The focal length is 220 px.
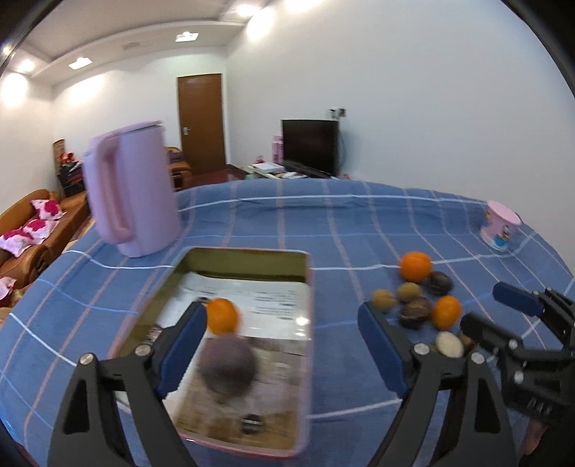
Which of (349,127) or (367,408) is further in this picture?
(349,127)

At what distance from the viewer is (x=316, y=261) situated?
30.4 cm

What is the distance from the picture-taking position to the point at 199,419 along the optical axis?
123 millimetres

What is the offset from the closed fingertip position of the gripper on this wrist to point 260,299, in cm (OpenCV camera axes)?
(-2.3, 2.5, 11.1)

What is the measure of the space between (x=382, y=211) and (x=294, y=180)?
0.609 feet

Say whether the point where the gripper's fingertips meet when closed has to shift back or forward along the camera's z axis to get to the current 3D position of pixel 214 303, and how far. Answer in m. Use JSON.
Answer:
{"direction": "forward", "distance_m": 0.067}

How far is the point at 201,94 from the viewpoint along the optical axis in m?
3.21

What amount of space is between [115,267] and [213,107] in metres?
4.29

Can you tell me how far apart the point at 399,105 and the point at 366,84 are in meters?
0.32

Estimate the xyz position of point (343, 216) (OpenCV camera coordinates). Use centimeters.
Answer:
(11.5, -5.5, 39.3)

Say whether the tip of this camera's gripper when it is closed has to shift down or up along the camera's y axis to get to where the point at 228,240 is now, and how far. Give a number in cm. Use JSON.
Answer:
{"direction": "up", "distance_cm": 4.3}

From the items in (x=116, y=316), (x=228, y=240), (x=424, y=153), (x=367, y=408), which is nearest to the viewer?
(x=367, y=408)

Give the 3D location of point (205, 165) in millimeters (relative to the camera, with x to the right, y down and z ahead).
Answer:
(-1491, -1578, 3941)

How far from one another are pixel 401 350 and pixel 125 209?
14.22 inches

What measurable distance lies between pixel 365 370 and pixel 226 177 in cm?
384.7

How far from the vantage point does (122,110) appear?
8.408ft

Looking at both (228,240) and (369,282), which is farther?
(228,240)

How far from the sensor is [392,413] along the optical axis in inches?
4.75

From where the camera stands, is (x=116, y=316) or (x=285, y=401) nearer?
(x=285, y=401)

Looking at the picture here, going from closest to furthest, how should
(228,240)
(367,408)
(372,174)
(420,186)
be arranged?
(367,408) < (228,240) < (420,186) < (372,174)

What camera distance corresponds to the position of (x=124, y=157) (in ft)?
0.78

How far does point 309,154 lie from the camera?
1762mm

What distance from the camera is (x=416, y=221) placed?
390 millimetres

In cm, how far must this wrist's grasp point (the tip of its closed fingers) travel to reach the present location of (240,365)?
5.8

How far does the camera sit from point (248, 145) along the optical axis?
10.412 ft

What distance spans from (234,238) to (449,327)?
33.4 centimetres

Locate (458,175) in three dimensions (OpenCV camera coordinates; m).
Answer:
(0.967, -0.383, 0.864)
